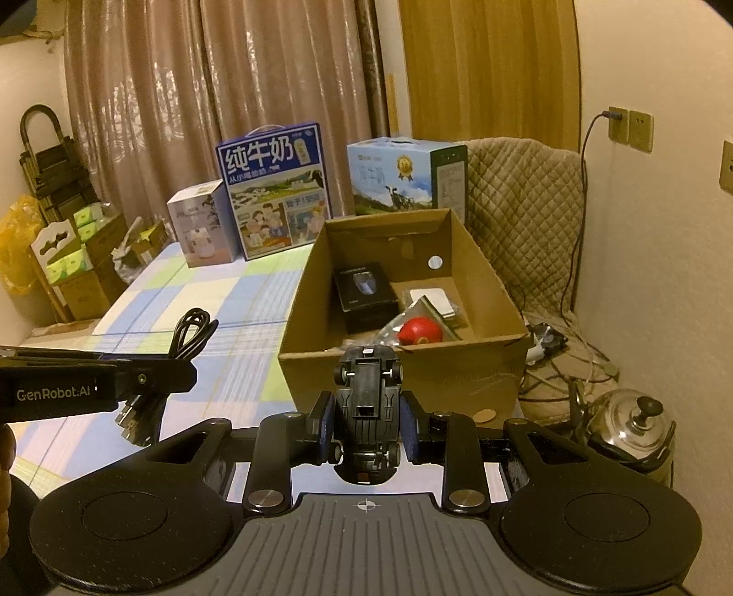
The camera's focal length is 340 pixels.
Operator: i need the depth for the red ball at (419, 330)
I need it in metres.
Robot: 0.330 metres
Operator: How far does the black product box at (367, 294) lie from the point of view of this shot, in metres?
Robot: 0.499 metres
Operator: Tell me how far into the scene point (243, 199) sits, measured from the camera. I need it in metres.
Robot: 0.676 metres
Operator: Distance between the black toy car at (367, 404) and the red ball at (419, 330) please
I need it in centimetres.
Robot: 20.4 centimetres
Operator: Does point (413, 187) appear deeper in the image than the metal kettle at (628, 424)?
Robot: yes
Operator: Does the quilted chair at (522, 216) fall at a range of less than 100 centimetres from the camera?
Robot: yes
